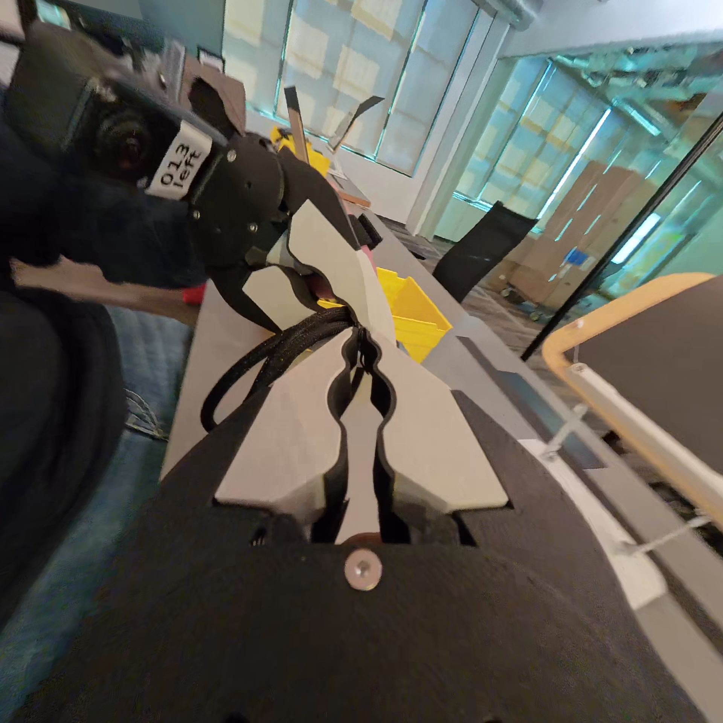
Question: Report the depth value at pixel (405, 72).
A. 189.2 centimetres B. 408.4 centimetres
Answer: B.

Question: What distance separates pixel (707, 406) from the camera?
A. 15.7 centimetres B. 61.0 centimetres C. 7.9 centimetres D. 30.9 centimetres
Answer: D.

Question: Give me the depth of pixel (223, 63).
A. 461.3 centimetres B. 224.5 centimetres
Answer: B.

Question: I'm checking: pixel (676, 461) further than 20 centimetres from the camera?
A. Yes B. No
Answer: A.

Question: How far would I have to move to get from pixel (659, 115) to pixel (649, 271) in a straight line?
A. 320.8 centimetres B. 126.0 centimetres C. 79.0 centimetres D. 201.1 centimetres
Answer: D.

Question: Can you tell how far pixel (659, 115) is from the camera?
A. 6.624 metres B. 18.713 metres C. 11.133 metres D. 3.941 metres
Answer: D.

